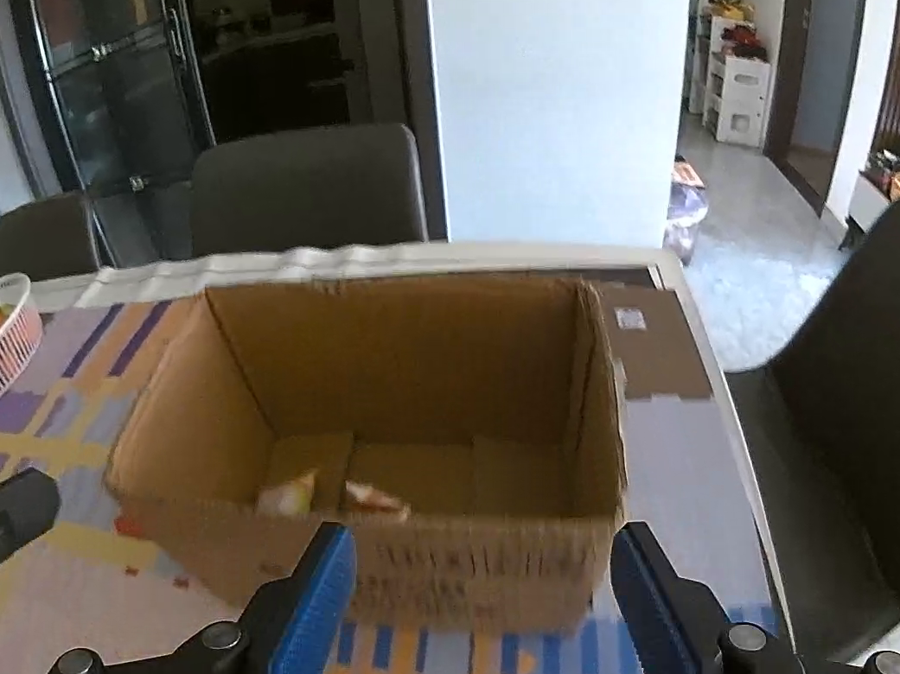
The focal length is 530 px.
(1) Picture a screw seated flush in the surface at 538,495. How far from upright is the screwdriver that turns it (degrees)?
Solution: 5
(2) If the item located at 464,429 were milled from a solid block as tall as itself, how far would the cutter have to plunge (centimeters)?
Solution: 14
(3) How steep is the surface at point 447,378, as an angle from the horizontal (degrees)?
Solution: 87
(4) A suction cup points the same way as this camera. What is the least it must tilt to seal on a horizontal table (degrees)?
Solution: 50
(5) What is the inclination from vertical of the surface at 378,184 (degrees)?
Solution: 25
